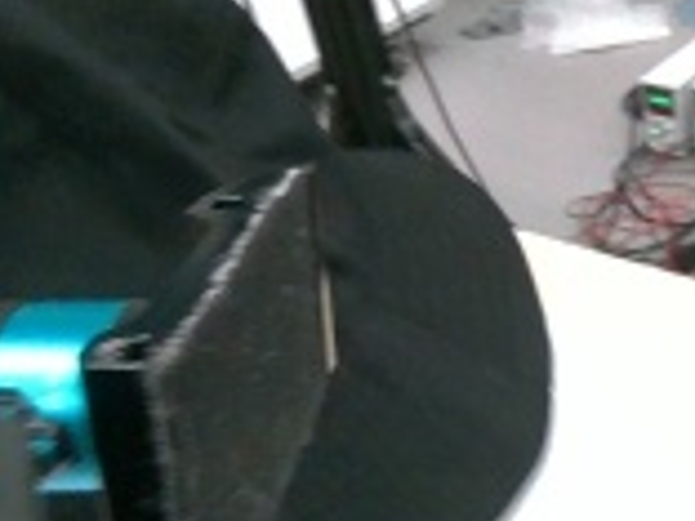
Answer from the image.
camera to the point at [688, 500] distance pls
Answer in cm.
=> 36.1
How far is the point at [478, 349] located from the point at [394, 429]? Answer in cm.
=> 3.8
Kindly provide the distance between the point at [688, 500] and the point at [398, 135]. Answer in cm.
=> 118.5
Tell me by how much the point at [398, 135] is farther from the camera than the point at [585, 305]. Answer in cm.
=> 103.0
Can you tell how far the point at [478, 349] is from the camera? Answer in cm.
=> 28.3
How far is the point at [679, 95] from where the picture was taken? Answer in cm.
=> 170.0
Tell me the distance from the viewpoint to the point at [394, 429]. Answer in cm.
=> 26.2
